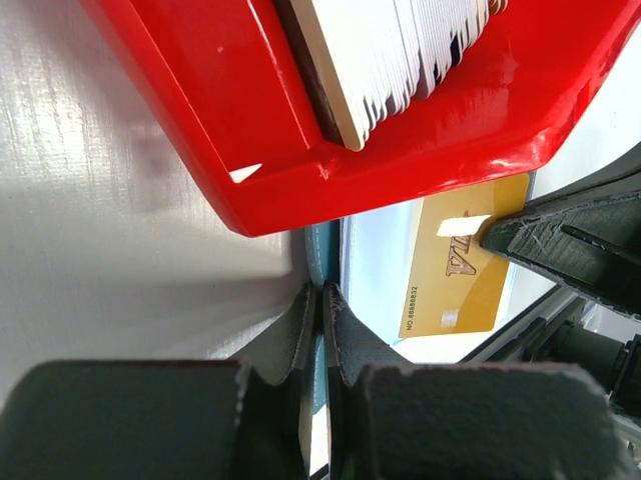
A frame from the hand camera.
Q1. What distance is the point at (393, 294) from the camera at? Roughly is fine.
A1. approximately 17cm

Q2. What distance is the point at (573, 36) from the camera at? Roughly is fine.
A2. approximately 8cm

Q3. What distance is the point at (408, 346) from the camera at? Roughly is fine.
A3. approximately 21cm

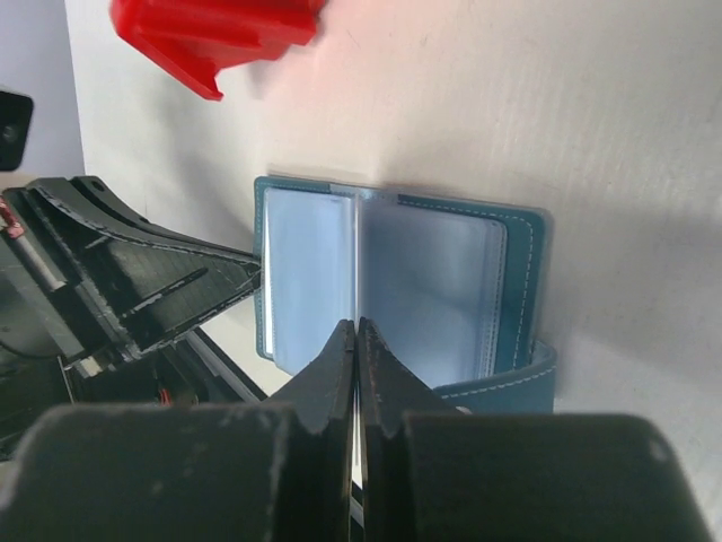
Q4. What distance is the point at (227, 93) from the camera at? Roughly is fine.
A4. approximately 26cm

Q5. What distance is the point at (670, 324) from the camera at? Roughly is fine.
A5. approximately 12cm

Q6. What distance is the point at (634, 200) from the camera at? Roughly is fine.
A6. approximately 12cm

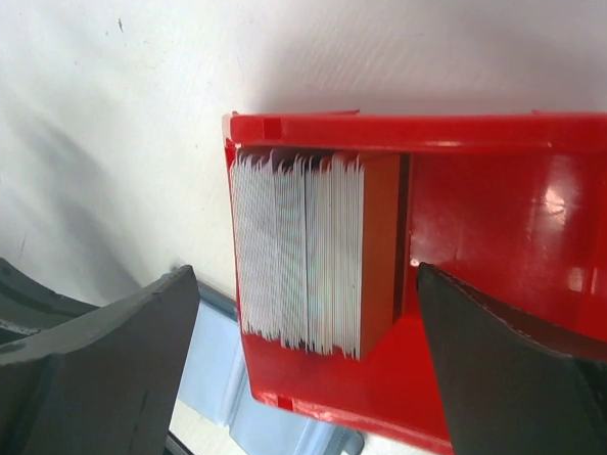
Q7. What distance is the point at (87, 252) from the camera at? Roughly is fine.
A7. approximately 33cm

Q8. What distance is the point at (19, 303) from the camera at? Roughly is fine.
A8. approximately 25cm

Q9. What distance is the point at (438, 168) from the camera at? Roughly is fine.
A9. approximately 18cm

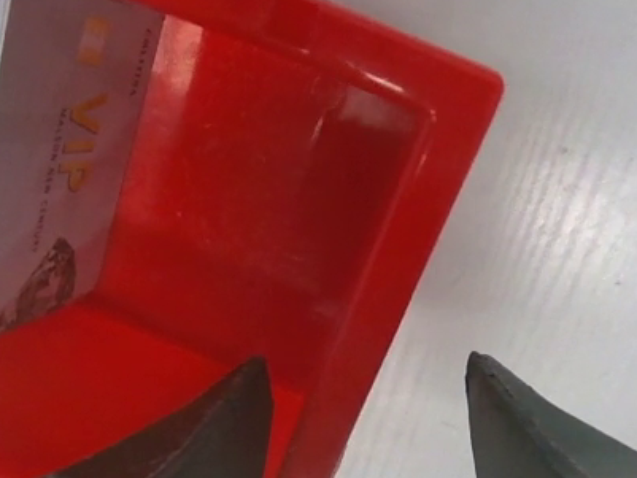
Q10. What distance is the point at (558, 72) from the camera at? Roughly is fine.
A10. approximately 19cm

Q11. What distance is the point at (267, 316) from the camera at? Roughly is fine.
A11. approximately 20cm

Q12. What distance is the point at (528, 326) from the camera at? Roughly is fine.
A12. approximately 20cm

